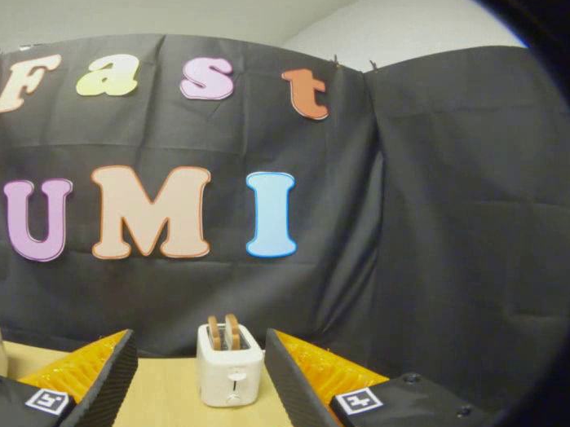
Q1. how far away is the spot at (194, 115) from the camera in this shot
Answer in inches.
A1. Around 30.8in

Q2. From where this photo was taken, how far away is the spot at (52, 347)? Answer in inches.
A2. Around 19.6in

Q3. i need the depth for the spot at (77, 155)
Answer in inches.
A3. Around 23.9in

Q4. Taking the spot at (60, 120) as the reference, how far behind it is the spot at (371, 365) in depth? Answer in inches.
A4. Around 10.6in

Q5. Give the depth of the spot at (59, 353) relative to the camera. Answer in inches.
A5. Around 16.6in

